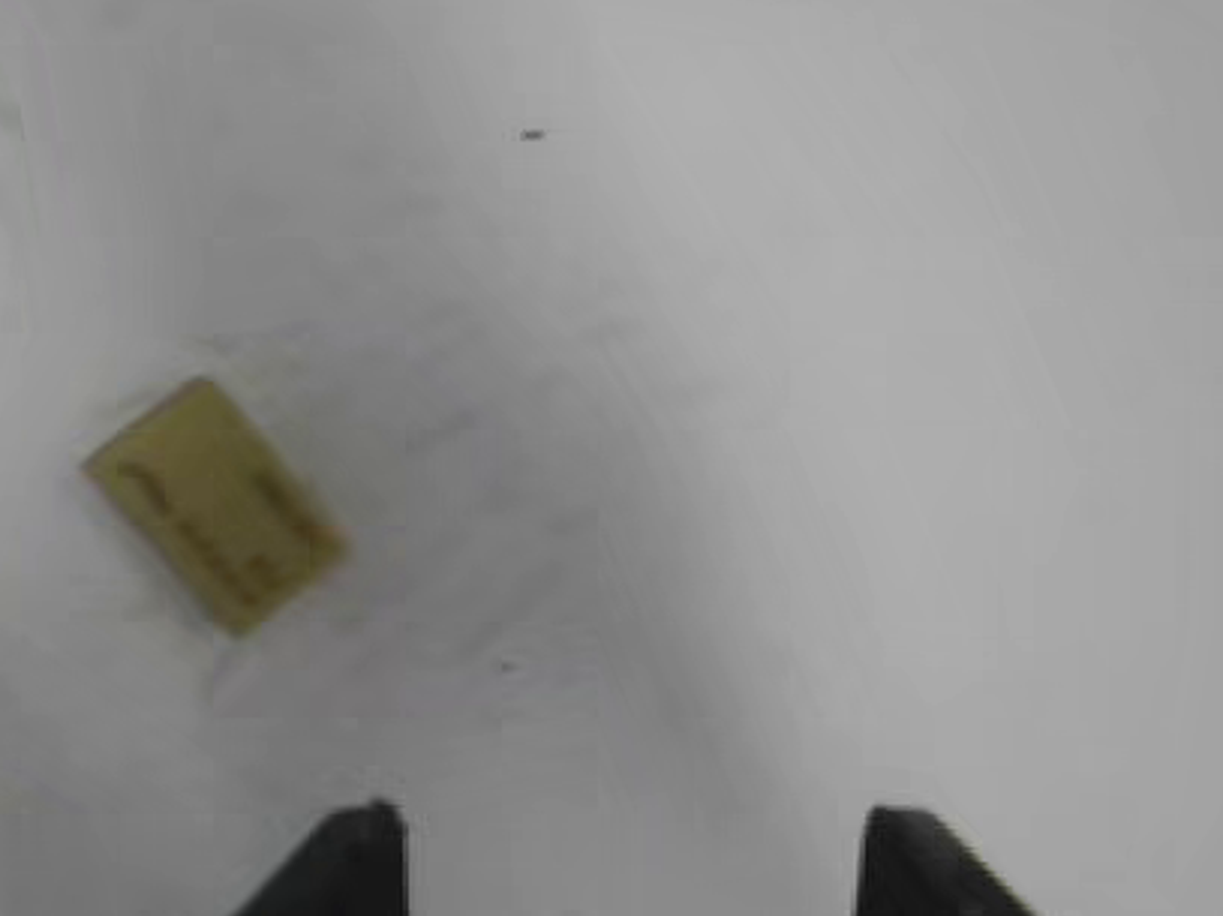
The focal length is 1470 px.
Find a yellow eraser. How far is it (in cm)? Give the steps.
Pixel: (193, 476)
Endpoints: (145, 419), (293, 592)
Span in the image = sqrt((293 - 145)**2 + (592 - 419)**2) = 228 px
True span ~ 3.3 cm
Distance = focal length * true span / span in the image = 1470 * 3.3 / 228 = 21.3 cm
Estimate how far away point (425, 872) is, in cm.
23.5
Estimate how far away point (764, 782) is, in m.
0.252
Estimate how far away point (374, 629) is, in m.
0.227
